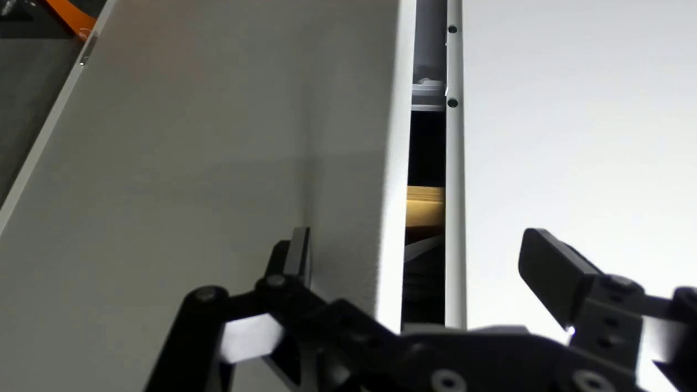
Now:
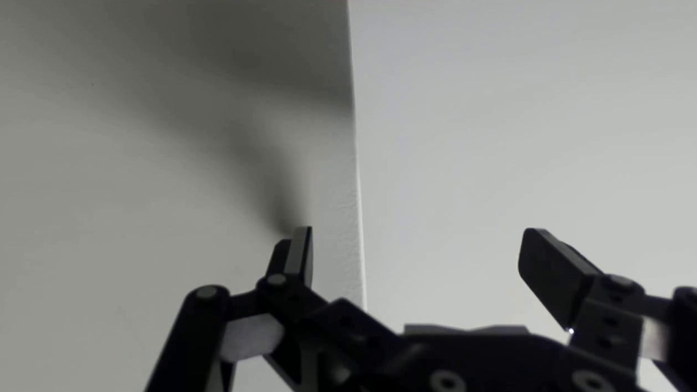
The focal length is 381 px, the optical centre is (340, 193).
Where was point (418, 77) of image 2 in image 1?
[510, 174]
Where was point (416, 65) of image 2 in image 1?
[509, 167]
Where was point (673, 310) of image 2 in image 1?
on the gripper
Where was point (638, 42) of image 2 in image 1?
[679, 153]
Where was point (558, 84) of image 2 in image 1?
[612, 182]
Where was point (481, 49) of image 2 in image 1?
[555, 157]
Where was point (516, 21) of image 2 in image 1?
[583, 137]
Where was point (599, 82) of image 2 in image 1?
[644, 181]
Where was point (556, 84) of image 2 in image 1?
[610, 182]
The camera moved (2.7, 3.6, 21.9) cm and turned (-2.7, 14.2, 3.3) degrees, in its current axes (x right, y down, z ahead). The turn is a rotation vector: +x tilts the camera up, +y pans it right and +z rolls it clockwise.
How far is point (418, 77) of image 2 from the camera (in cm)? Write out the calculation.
In image 1: (510, 174)
Lens distortion: small
Corrected for the turn = (510, 174) rotated by (2.7, -14.2, -3.3) degrees = (405, 151)
Disparity in y = 151 - 77 = 74 px
Pixels from centre = 151 - 193 = -42 px
Depth = (focal length * move down - pixels from centre * move ahead) / disparity = (381 * 3.6 - (-42) * 21.9) / 74 = (1371.6 - (-919.8)) / 74 = 2291.4 / 74 = 31.0 cm
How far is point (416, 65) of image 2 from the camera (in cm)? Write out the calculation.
In image 1: (509, 167)
Lens distortion: small
Corrected for the turn = (509, 167) rotated by (2.7, -14.2, -3.3) degrees = (404, 145)
Disparity in y = 145 - 65 = 80 px
Pixels from centre = 145 - 193 = -48 px
Depth = (focal length * move down - pixels from centre * move ahead) / disparity = (381 * 3.6 - (-48) * 21.9) / 80 = (1371.6 - (-1051.2)) / 80 = 2422.8 / 80 = 30.3 cm
